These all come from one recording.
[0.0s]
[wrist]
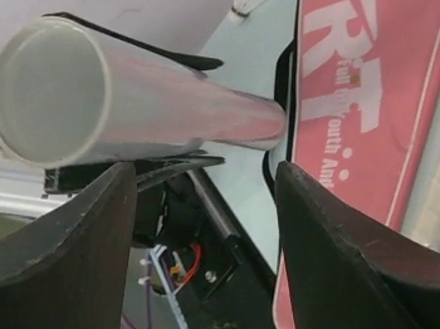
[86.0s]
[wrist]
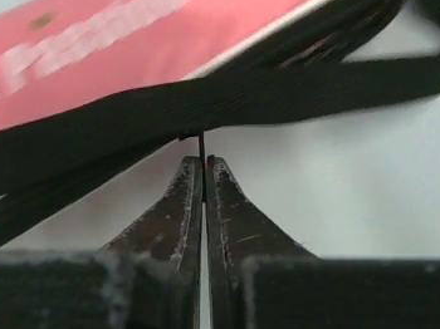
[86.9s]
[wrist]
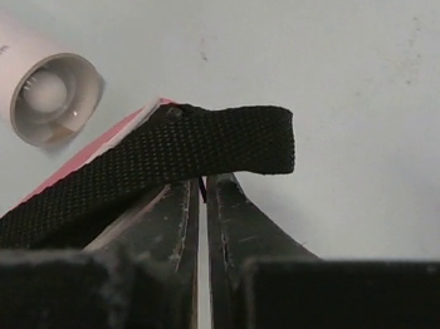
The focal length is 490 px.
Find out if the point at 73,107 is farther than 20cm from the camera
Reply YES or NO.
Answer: YES
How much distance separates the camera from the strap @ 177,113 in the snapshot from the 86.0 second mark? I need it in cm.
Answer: 15.5cm
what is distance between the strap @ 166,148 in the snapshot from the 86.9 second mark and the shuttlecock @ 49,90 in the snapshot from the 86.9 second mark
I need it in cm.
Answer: 20.5cm
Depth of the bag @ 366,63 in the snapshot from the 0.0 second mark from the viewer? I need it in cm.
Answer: 54.1cm
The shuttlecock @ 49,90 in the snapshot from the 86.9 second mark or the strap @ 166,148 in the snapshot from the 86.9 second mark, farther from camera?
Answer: the shuttlecock
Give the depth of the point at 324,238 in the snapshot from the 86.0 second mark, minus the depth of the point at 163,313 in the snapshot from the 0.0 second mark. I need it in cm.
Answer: -46.9cm
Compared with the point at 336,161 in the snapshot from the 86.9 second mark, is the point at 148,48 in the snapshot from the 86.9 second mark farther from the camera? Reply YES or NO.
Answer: YES
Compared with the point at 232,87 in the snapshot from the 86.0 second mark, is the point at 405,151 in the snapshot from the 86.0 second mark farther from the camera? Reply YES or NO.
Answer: YES
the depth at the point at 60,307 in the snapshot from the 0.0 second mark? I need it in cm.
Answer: 7.4cm
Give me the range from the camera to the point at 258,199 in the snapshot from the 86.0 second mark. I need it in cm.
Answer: 21.1cm
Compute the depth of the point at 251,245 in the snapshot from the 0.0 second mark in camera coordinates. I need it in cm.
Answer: 60.4cm
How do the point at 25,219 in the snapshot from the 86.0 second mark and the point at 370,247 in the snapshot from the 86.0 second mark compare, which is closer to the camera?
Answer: the point at 25,219 in the snapshot from the 86.0 second mark
